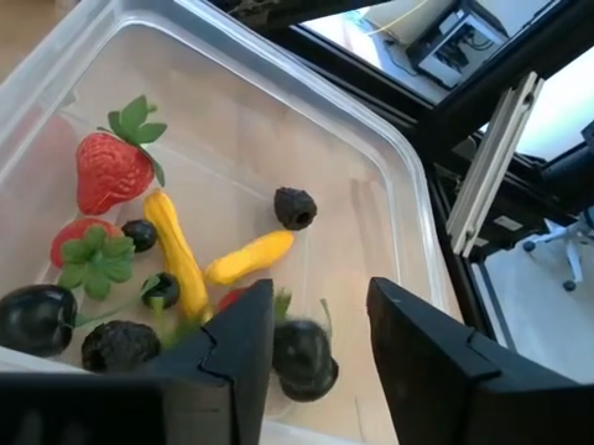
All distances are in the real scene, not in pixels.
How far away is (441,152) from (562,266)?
89.57 inches

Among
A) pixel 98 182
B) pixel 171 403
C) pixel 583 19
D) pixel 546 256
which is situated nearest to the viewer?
pixel 171 403

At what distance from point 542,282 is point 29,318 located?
2287 millimetres

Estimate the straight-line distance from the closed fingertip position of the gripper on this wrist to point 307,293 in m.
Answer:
0.111

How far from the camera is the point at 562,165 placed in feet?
1.562

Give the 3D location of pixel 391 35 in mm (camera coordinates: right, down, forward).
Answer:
(634, -1267, 2744)

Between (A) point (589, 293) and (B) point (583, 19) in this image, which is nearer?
(B) point (583, 19)

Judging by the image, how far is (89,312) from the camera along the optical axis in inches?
5.75

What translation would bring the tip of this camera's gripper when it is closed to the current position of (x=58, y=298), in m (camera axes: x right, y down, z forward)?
(-0.082, 0.005, 0.016)

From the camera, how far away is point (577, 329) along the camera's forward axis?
1.965 meters

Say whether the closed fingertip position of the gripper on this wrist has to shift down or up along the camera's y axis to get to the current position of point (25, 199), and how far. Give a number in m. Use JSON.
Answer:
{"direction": "up", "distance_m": 0.030}

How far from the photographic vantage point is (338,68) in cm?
35.0

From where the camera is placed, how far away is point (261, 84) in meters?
0.208

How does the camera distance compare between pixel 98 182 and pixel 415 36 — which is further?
pixel 415 36

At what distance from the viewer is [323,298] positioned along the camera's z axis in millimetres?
225

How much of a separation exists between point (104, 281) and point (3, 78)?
0.114 m

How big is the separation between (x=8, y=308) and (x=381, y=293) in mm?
113

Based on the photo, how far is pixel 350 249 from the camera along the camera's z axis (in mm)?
260

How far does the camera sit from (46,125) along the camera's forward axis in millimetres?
179

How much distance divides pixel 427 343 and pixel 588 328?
247.5cm

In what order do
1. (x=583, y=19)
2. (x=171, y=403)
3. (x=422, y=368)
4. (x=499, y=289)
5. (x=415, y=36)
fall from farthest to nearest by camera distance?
(x=415, y=36)
(x=499, y=289)
(x=583, y=19)
(x=422, y=368)
(x=171, y=403)

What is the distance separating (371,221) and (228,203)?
4.52 inches

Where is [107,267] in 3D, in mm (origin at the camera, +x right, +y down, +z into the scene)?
(-71, 17, 145)

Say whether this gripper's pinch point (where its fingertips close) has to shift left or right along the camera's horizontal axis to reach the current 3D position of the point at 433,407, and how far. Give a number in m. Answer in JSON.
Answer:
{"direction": "right", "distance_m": 0.019}

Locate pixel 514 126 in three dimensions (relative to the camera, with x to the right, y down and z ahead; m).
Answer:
(0.170, -0.075, 0.322)

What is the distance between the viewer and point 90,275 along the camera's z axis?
142 millimetres

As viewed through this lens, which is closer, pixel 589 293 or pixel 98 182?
pixel 98 182
